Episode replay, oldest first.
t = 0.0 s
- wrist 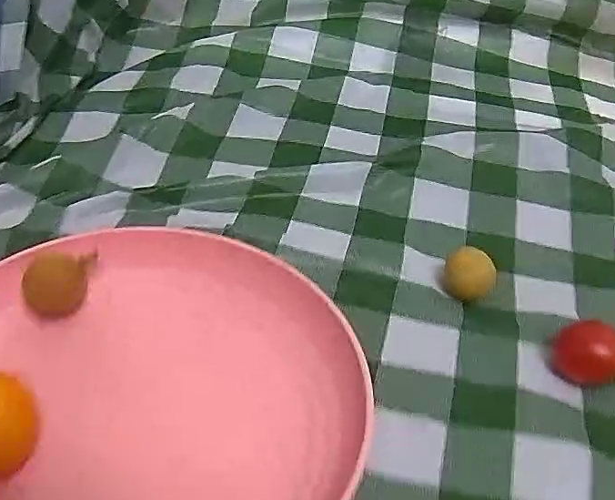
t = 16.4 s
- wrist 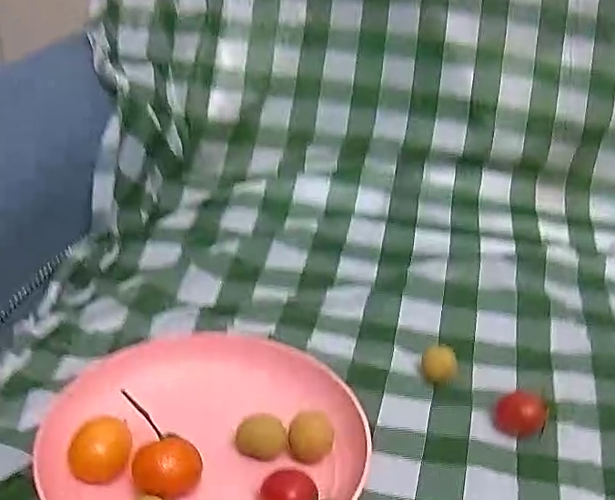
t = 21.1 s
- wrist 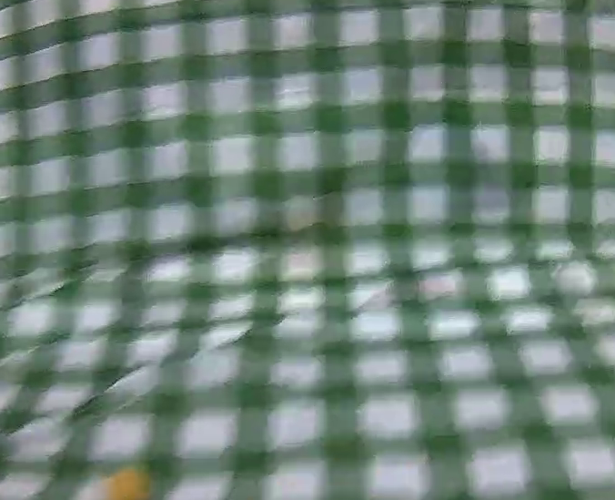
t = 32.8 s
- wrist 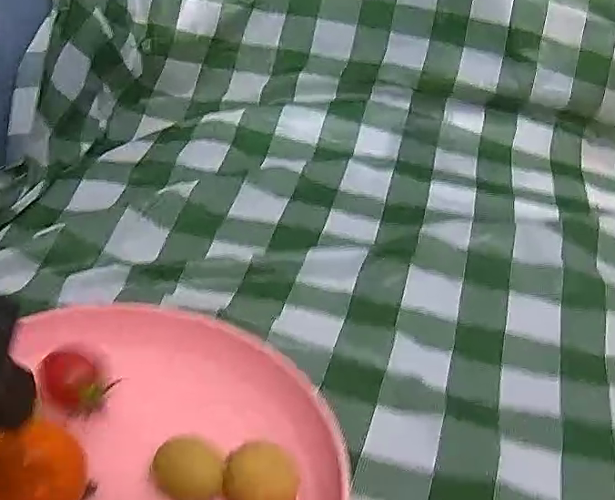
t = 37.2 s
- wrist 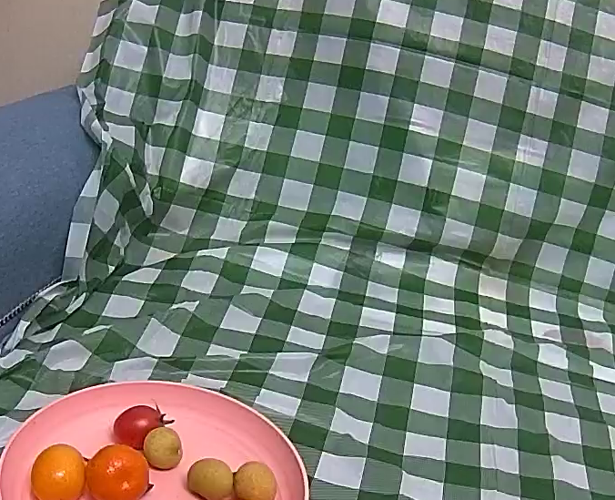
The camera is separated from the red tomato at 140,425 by 452 mm.
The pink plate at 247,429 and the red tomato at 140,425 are 78 mm apart.
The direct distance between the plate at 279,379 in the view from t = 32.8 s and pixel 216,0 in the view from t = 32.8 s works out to 387 mm.
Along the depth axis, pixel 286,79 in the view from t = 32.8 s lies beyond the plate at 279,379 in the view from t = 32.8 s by 276 mm.
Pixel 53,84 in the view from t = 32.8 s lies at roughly 450 mm from the camera.
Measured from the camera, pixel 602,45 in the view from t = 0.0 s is 543 mm away.
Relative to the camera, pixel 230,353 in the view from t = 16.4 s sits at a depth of 469 mm.
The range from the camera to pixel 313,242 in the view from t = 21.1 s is 664 mm.
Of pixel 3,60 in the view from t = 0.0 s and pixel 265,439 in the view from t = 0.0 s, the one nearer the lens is pixel 265,439 in the view from t = 0.0 s.
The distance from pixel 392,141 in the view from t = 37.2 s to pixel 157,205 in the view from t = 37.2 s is 274 mm.
